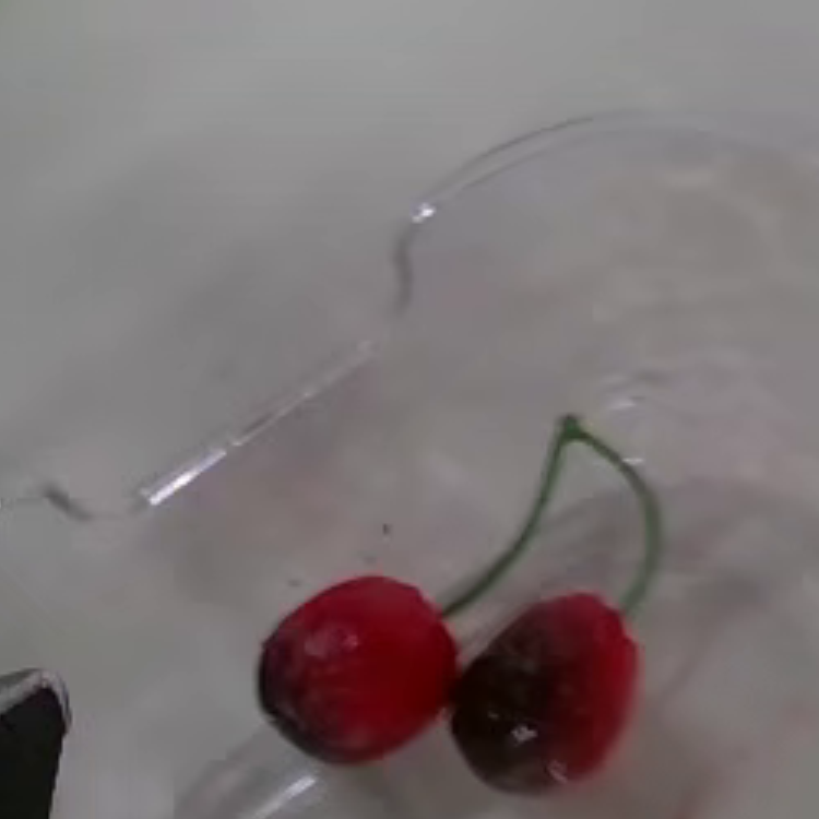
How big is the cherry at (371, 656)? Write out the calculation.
True size ≈ 3.0 cm
Endpoints: (288, 740), (427, 601)
Size in pixels = sqrt((427 - 288)^2 + (740 - 601)^2) = 197 px
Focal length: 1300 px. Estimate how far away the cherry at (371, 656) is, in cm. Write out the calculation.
Distance = focal length * true size / size in pixels = 1300 * 3.0 / 197 = 19.8 cm
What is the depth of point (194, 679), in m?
0.221
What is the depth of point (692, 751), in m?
0.198
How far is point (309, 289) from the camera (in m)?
0.247
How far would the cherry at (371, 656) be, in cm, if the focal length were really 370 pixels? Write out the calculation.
Distance = focal length * true size / size in pixels = 370 * 3.0 / 197 = 5.6 cm
